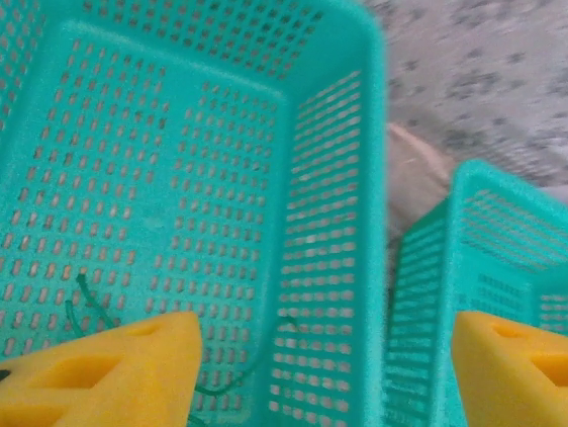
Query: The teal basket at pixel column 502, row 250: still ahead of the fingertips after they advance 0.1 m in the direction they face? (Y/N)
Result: Y.
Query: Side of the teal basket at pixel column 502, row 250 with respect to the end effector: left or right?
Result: For the teal basket at pixel column 502, row 250, it's right.
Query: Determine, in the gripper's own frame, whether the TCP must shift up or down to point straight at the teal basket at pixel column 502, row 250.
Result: Go down.
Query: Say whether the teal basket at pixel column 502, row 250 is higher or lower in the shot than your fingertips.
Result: In the shot, the teal basket at pixel column 502, row 250 appears higher than the fingertips.
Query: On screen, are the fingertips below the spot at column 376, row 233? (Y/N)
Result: Y.
